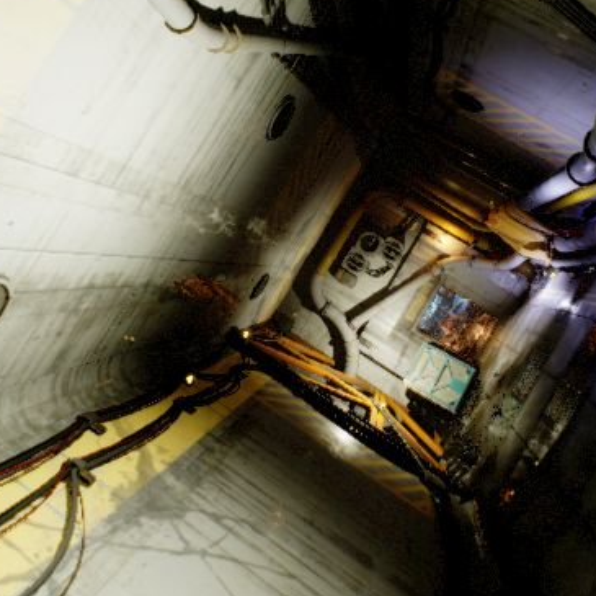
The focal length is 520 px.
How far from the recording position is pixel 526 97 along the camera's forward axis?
31.3ft

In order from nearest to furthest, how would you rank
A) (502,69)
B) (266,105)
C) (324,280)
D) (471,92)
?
(266,105) → (502,69) → (471,92) → (324,280)

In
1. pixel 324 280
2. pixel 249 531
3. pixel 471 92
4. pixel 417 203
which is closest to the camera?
pixel 249 531

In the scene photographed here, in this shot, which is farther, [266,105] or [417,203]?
[417,203]

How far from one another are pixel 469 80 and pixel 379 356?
35.1ft

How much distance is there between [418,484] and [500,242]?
8.99 m

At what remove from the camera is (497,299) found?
18.2 m

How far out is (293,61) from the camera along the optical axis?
7.31 metres

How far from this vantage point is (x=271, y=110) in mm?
8127

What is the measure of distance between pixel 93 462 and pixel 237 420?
367 cm

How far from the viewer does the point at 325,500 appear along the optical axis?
9281 mm

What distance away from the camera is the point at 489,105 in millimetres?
10970

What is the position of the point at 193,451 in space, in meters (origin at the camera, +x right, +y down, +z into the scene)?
(-1.48, 2.16, 8.34)

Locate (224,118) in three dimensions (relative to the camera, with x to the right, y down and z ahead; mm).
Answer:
(-983, -2464, 6905)

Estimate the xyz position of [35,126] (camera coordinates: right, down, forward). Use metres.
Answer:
(-2.09, -1.40, 4.22)

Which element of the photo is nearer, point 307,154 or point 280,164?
point 280,164

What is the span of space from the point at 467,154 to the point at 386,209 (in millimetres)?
4127

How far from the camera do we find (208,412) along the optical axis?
32.1 ft

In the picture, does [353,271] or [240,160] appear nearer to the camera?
[240,160]

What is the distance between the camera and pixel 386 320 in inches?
739

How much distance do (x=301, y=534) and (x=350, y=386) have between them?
945cm

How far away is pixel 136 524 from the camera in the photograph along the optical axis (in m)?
6.33

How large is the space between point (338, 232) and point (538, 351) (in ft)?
26.1
